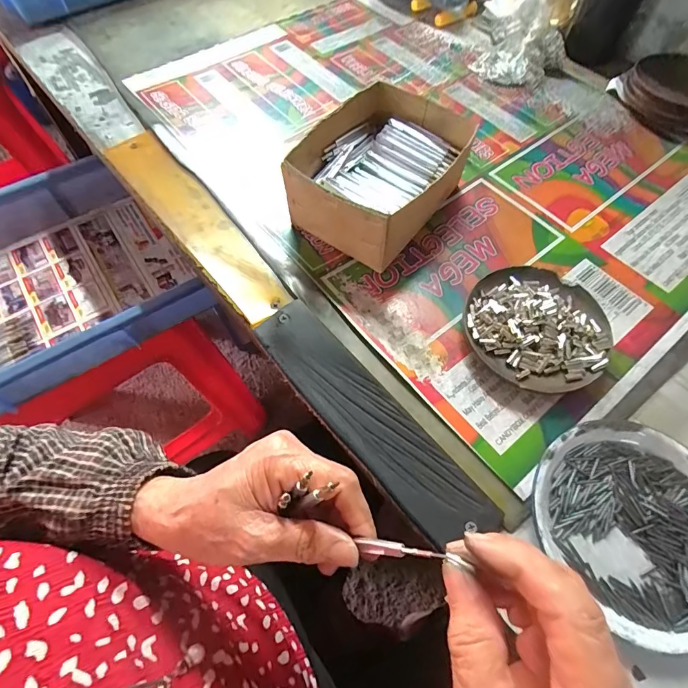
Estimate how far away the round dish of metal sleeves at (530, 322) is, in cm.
33.7
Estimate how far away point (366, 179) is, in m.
0.349
